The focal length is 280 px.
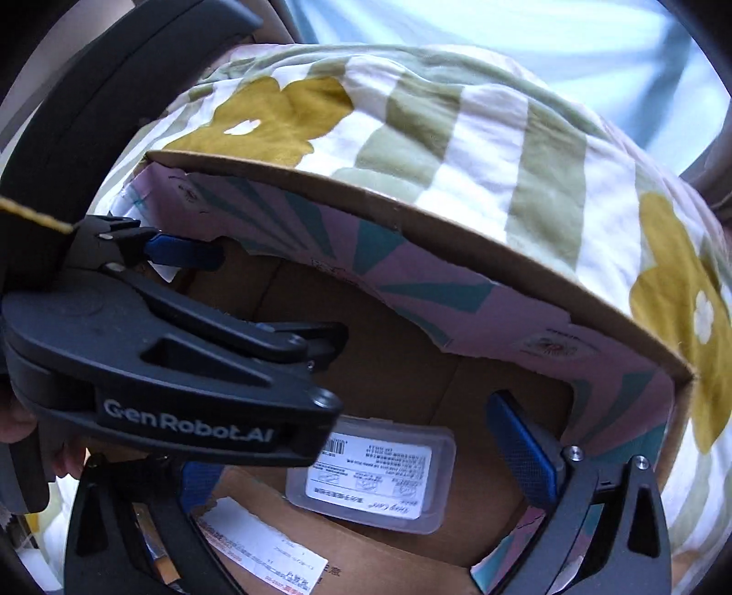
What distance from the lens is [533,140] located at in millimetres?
188

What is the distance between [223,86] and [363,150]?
25.4 cm

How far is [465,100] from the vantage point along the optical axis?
0.668 ft

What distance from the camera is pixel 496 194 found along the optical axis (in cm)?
18.2

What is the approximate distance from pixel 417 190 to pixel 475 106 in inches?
4.88

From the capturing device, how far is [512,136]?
0.629 ft

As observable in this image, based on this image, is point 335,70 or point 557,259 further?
point 335,70

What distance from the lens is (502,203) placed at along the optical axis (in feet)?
0.59

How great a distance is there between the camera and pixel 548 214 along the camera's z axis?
172 millimetres

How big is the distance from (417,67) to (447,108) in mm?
71

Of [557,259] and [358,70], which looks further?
[358,70]

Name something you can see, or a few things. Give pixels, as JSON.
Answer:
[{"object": "white label", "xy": [375, 476]}, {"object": "shipping label", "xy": [270, 545]}, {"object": "cardboard box", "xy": [412, 215]}]

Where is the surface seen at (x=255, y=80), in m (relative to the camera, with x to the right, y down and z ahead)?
(-0.134, -0.275, 0.240)

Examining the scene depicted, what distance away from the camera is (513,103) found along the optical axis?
0.639 ft

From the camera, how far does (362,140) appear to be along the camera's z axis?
0.692 feet

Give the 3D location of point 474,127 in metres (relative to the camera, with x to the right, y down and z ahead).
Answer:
(0.097, -0.157, 0.199)

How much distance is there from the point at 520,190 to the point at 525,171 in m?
0.02
